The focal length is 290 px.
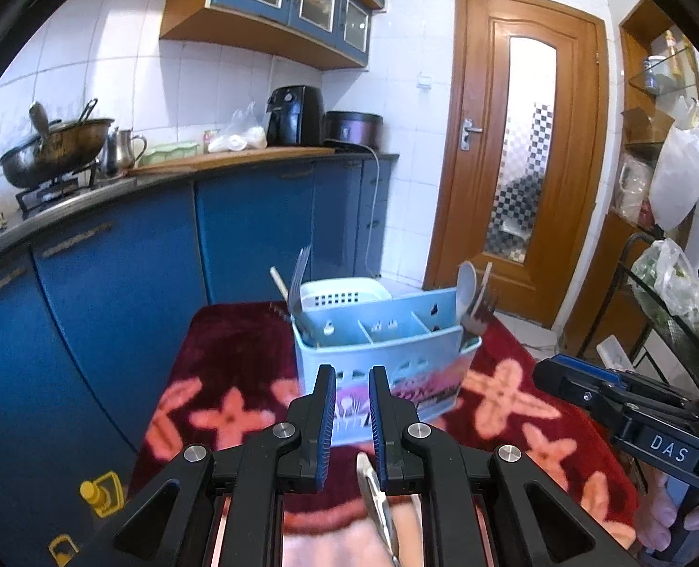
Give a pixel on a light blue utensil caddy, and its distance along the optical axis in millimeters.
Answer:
[384,353], 230 millimeters

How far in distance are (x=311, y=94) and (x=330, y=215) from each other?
1.759 ft

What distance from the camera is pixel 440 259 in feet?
5.428

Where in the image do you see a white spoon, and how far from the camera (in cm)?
(466,286), 30.0 cm

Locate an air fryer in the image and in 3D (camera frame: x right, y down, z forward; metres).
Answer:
[295,114], at (-0.216, -0.680, 1.014)

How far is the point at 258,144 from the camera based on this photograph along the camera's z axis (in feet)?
3.080

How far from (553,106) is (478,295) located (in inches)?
57.99

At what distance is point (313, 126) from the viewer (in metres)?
1.095

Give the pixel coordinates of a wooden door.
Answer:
[525,139]

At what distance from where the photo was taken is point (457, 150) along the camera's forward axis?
136.0 centimetres

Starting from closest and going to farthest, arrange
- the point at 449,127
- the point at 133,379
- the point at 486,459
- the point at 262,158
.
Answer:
the point at 486,459, the point at 133,379, the point at 262,158, the point at 449,127

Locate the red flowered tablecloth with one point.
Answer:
[228,353]

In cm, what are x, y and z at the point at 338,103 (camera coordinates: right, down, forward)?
(-7.0, -109.3, 152.9)

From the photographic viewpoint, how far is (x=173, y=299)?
57.5cm

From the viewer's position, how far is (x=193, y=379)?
13.36 inches

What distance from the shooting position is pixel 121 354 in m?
0.462

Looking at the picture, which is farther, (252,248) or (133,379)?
(252,248)

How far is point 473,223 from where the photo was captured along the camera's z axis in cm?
148.5

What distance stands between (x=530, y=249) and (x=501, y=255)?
0.176m

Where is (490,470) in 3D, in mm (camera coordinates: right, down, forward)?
(37, 49, 59)

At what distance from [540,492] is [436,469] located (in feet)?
0.094

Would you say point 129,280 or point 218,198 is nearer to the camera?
point 129,280
